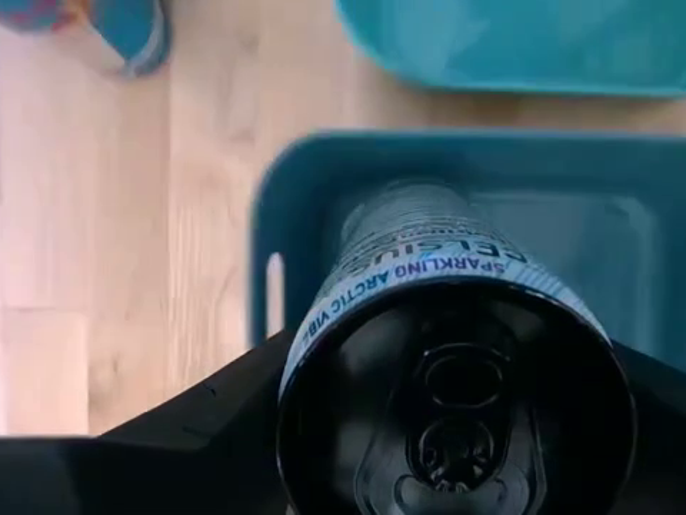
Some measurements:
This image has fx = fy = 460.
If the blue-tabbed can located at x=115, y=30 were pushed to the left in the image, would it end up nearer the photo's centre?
no
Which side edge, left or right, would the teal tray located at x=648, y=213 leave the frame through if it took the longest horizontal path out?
left
